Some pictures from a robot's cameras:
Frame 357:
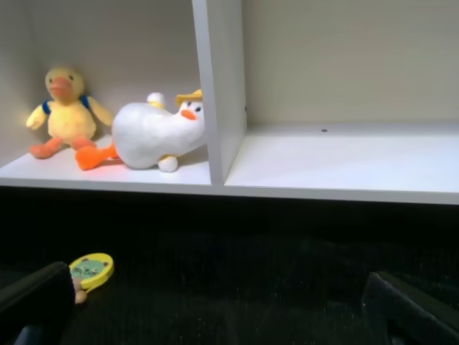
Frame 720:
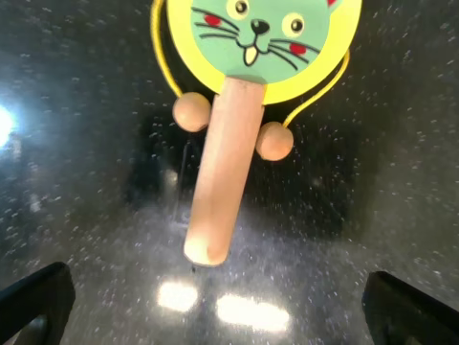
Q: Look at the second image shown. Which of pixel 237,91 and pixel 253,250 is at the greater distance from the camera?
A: Pixel 253,250
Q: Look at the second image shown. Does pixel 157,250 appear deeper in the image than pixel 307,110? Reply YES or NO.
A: YES
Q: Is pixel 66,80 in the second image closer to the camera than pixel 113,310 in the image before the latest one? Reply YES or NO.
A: YES
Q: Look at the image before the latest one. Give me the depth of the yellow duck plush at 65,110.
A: 0.430 meters
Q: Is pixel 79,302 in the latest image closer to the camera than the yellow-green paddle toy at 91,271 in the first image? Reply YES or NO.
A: YES
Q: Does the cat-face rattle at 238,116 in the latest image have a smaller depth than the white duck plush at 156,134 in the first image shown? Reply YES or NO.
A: YES
